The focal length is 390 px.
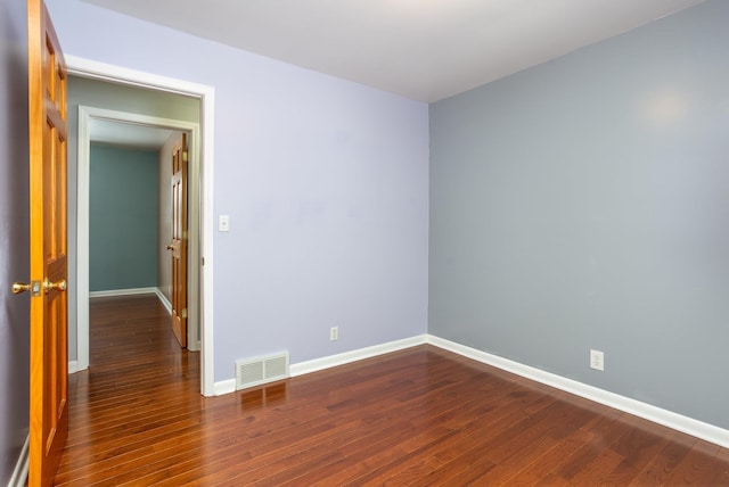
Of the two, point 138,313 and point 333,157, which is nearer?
point 333,157

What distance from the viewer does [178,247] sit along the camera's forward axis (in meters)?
4.13

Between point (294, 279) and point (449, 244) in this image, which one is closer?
point (294, 279)

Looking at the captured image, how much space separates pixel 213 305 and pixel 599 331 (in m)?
2.71

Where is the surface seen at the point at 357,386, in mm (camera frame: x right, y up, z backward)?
(-56, -1081, -2914)

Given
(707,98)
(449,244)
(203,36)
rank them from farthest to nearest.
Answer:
(449,244), (203,36), (707,98)

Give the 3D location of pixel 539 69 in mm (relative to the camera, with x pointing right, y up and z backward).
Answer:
(1356, 1347, -2988)

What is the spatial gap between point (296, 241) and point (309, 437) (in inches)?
58.1

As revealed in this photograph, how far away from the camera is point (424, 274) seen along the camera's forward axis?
4.00 m

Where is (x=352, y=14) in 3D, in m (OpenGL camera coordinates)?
(-0.07, 1.38, -2.31)

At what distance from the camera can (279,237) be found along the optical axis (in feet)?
9.95

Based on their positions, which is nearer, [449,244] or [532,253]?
[532,253]

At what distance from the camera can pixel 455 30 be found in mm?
2479

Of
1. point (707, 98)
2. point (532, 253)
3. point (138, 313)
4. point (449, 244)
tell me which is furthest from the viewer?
point (138, 313)

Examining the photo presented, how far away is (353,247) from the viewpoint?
11.4ft

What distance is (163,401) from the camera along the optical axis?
2637 millimetres

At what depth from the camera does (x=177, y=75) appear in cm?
256

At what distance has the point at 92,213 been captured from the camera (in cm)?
638

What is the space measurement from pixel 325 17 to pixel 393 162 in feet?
5.14

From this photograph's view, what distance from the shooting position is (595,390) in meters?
2.69

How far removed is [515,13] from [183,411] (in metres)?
3.20

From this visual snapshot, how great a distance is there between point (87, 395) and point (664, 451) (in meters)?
3.62

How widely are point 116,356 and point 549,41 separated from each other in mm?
4342
